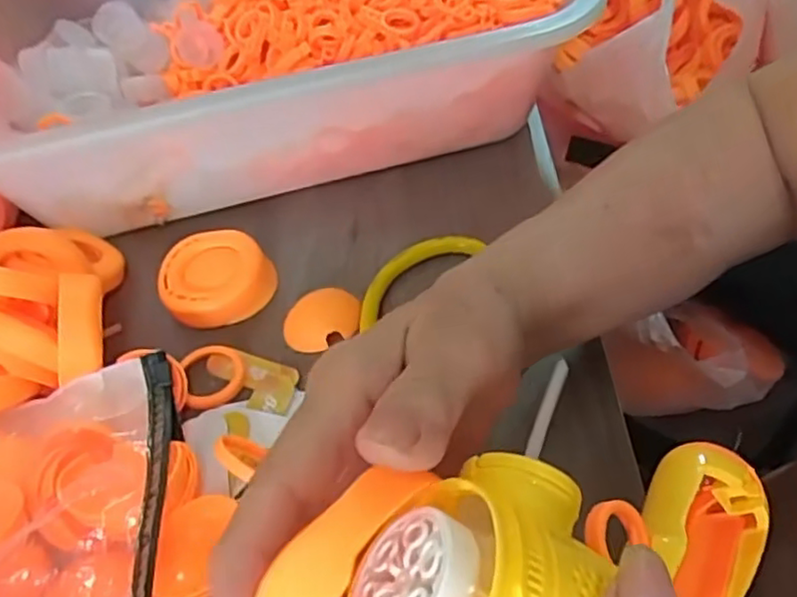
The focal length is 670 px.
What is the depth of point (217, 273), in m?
0.355
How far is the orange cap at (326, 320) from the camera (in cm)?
34.6
